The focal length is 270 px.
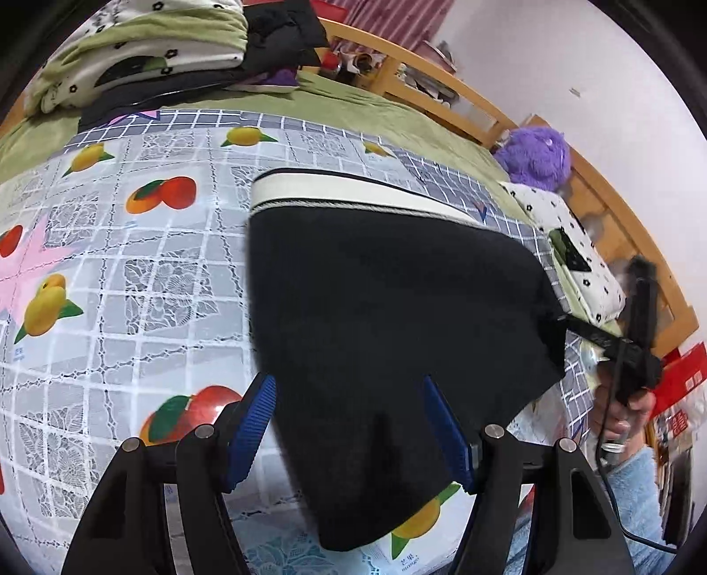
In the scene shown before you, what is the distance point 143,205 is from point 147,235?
5.0cm

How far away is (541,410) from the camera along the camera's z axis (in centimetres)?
27.4

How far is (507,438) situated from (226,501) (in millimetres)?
160

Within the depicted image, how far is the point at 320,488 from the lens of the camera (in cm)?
14.9

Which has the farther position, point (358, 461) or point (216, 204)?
point (216, 204)

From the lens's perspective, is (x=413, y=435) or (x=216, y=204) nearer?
(x=413, y=435)

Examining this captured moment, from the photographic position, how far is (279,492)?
14.2 cm

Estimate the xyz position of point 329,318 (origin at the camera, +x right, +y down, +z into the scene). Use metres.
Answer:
(-0.015, 0.009, 0.207)

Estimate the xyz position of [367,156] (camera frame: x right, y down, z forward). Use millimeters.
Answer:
(33, -265, 428)

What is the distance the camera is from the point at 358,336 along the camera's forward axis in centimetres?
20.6

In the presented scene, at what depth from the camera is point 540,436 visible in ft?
0.830

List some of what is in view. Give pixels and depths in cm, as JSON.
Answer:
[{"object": "pants", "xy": [389, 309], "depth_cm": 22.7}, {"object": "mat", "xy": [132, 274], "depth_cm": 17.6}]

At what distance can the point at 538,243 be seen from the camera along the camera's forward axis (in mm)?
514

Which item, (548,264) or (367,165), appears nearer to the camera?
(367,165)

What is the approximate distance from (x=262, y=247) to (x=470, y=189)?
0.597 metres

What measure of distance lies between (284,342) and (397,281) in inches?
4.44

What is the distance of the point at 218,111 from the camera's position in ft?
1.200

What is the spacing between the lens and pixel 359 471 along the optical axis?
0.513 ft
